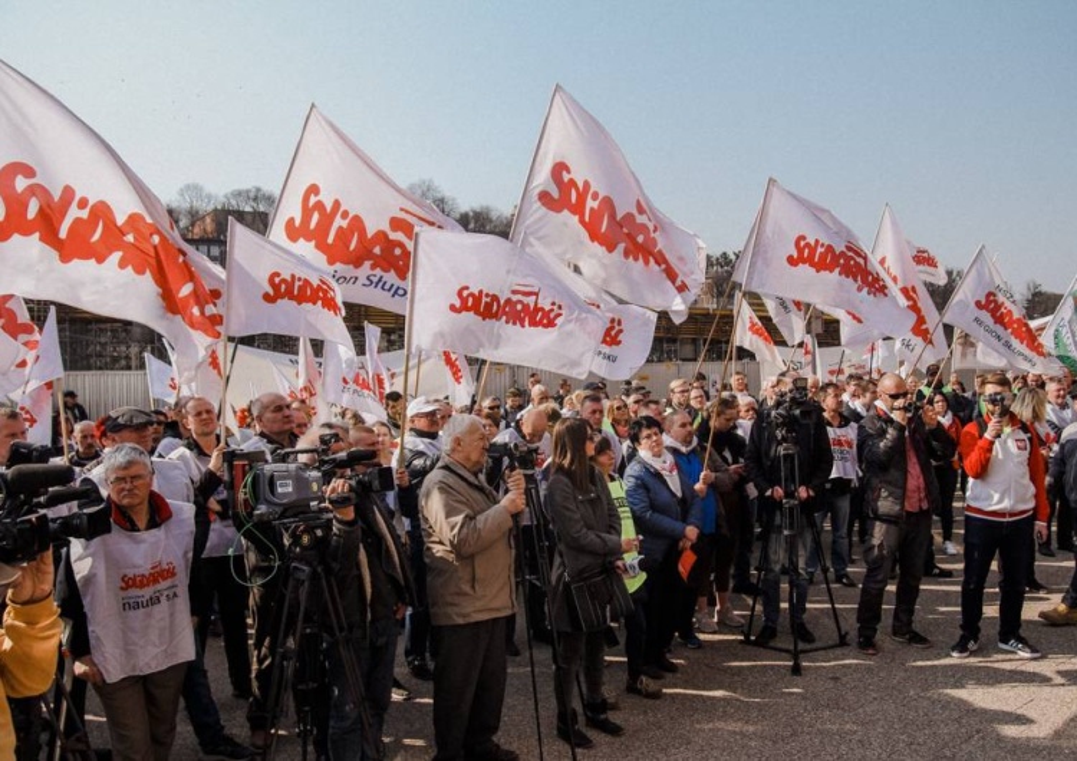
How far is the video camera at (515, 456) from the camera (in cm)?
467.6
